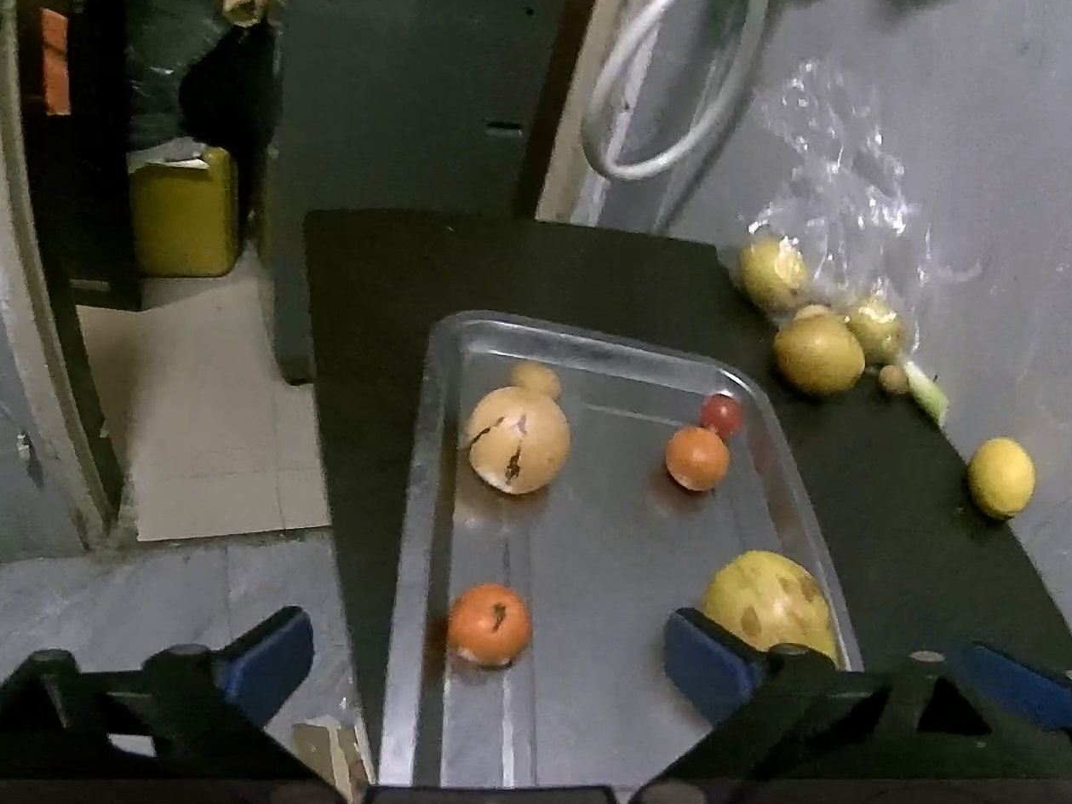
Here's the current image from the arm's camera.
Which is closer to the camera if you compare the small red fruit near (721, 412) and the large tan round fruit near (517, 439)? The large tan round fruit.
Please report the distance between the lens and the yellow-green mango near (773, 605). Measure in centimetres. 21 cm.
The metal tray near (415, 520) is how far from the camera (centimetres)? 24 cm.
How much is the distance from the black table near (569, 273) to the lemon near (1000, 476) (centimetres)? 35 cm.
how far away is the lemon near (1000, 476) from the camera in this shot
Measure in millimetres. 341 mm.
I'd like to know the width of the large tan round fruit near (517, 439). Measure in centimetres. 5 cm.
